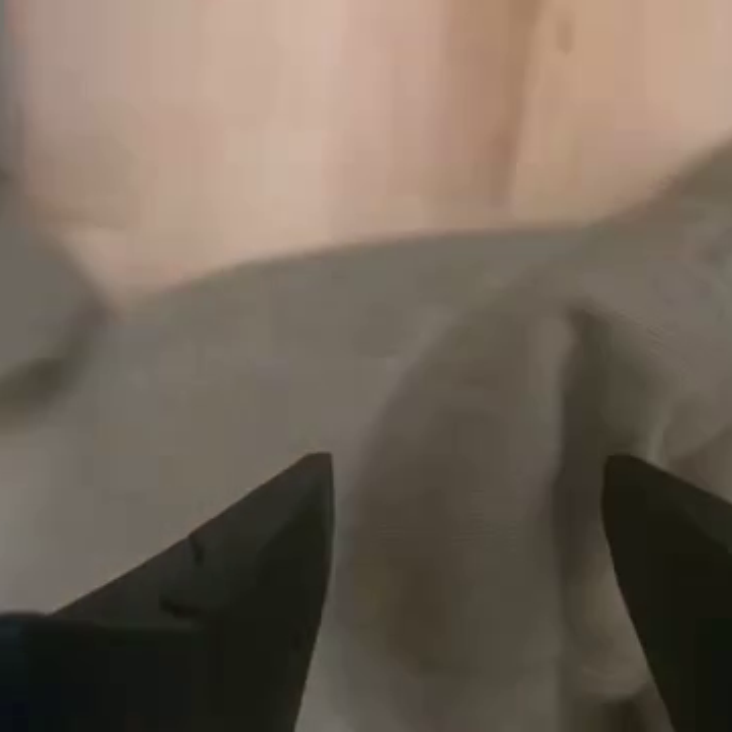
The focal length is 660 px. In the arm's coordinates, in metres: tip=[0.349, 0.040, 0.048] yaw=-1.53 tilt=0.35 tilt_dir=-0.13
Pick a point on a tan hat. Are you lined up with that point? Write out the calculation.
Tan hat: at (582, 407)
Spot straight below the gripper: (453, 450)
Error right in the picture ~ 0.024 m
Error up in the picture ~ 0.011 m
Picture right, in the arm's axes = (cos(yaw), sin(yaw)) = (cos(-1.53), sin(-1.53)) = (0.041, -0.999)
Picture up, in the arm's axes = (-sin(yaw), cos(yaw)) = (0.999, 0.041)
Move = error right * picture right + error up * picture up = 0.024 * (0.041, -0.999) + 0.011 * (0.999, 0.041) = (0.012, -0.024) m
New position = tip + move = (0.349, 0.040) + (0.012, -0.024) = (0.361, 0.016) m
Length of the move = sqrt(0.012**2 + (-0.024)**2) = 0.027 m
Lined up (within 0.02 m)? 0.027 >= 0.02, so no
